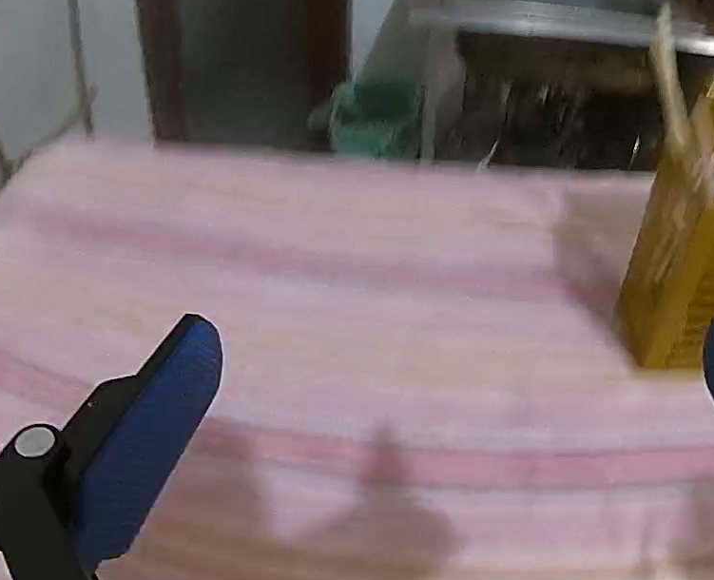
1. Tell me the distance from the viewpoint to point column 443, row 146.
149.5 centimeters.
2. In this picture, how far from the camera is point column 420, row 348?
35.6 centimeters.
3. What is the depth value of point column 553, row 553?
25.4 centimeters.
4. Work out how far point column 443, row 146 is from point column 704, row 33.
74.7 centimeters.
